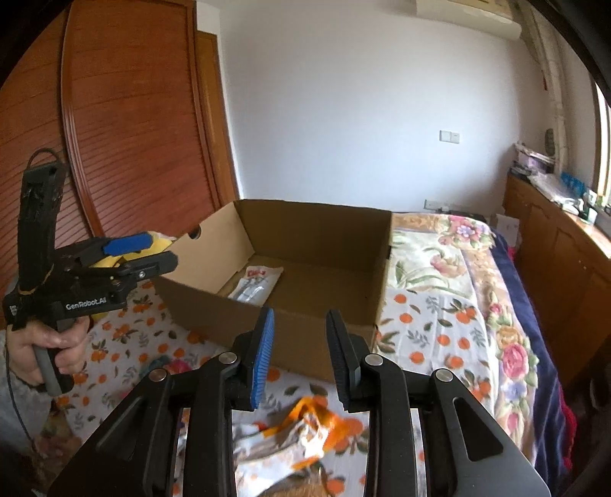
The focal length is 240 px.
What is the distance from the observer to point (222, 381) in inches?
2.49

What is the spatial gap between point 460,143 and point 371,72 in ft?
2.904

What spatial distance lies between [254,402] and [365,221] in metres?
0.339

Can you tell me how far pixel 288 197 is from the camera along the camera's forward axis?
2.217 m

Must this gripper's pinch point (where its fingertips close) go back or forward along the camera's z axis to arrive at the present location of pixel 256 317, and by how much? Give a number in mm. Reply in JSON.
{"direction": "forward", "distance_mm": 85}

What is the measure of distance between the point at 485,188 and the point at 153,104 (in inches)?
91.59

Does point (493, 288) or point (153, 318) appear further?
point (493, 288)

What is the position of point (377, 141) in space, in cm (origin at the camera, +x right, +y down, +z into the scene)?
(62.2, -88.7, 165.4)

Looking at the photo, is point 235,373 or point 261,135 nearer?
point 235,373

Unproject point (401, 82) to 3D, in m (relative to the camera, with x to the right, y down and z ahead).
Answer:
(0.781, -1.294, 1.310)

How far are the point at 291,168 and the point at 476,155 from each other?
164.4 cm

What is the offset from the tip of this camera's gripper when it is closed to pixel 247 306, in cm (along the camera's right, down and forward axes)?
(-4.9, 1.2, 7.9)

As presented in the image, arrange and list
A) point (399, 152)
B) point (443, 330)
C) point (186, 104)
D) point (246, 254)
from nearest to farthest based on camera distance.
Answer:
1. point (443, 330)
2. point (246, 254)
3. point (186, 104)
4. point (399, 152)

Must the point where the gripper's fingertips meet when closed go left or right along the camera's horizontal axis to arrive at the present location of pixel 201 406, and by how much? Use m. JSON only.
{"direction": "left", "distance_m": 0.028}

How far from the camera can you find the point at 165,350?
0.298m

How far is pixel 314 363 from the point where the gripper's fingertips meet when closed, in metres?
0.132

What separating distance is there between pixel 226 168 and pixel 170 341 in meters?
2.023

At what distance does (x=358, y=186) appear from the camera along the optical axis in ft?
6.326

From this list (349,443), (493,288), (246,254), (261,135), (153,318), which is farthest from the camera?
(261,135)

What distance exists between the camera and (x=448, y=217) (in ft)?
3.437

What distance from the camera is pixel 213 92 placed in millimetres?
1624

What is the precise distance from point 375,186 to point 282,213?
167.5cm

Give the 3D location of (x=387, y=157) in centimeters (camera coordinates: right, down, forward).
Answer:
(71.4, -77.0, 169.8)

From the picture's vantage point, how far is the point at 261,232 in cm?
46.1

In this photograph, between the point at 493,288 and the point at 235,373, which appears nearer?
the point at 235,373

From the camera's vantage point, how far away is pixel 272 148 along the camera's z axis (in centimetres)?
199.0

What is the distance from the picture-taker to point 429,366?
24.2 centimetres
